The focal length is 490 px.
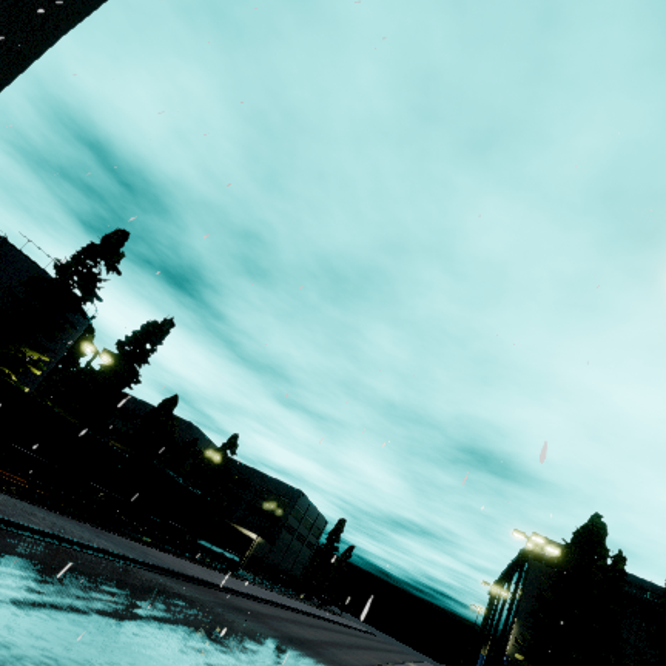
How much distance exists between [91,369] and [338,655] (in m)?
30.6

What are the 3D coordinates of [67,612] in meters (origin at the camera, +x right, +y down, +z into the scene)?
(-6.28, 6.70, 12.03)

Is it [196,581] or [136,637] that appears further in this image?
[196,581]

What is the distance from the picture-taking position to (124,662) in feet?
34.9

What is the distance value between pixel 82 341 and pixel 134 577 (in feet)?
169

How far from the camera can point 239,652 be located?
57.4 ft

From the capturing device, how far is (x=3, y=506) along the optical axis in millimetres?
20569

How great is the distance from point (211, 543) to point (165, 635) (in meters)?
34.9

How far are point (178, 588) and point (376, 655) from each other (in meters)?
34.8

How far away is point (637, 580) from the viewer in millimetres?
41674

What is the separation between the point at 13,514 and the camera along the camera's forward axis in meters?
19.9

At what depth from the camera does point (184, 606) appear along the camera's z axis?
21.0 metres

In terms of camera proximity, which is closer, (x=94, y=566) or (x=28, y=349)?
(x=94, y=566)

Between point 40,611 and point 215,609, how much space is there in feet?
50.4

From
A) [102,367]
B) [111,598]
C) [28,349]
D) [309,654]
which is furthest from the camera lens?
[102,367]

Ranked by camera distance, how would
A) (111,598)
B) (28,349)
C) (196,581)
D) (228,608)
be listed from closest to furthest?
(111,598)
(228,608)
(196,581)
(28,349)

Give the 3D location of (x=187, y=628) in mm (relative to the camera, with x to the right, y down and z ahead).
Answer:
(-4951, 10220, 17109)

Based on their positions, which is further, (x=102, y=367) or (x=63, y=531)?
(x=102, y=367)

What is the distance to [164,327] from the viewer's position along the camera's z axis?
156 ft

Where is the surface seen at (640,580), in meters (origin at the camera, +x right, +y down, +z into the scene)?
(27.56, 22.18, 41.65)

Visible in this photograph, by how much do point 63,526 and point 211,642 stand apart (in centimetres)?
1090

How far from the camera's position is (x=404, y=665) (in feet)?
176

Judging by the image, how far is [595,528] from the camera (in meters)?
34.9
